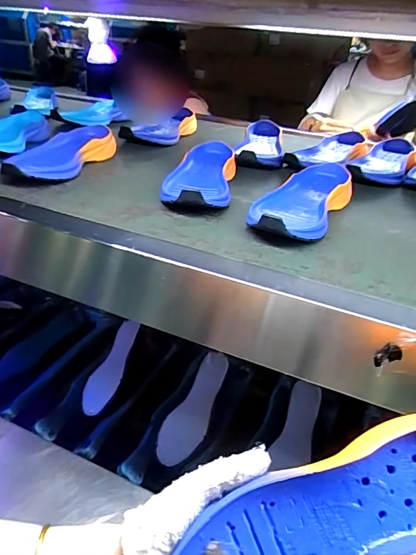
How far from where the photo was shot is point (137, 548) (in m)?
0.29

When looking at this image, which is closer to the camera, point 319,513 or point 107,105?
point 319,513

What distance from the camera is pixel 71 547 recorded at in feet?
1.00

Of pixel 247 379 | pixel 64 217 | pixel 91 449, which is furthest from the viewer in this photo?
pixel 247 379

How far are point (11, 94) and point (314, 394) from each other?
3.834ft

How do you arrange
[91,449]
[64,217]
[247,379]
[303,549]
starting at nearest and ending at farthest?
[303,549] → [64,217] → [91,449] → [247,379]

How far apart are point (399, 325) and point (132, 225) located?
0.32 meters

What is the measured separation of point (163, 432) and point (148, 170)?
19.12 inches

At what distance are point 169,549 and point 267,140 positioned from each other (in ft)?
2.61

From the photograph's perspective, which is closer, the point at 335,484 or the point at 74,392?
the point at 335,484

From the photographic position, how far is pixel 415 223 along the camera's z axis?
60.5cm

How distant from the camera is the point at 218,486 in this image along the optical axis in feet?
1.02

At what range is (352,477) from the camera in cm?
31.1

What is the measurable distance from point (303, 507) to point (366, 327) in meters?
0.34

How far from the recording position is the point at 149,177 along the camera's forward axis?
685 mm

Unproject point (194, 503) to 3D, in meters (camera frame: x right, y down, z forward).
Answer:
(-0.010, 0.165, 0.309)

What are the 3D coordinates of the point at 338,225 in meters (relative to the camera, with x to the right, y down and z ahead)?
(0.177, -0.071, 0.572)

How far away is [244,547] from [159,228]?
0.34 metres

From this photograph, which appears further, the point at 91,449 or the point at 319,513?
the point at 91,449

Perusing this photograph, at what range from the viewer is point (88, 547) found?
0.30 meters

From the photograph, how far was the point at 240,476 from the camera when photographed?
0.31 metres

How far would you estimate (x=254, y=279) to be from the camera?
41.6cm

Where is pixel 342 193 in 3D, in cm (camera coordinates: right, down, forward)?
(19.6, -12.2, 61.1)
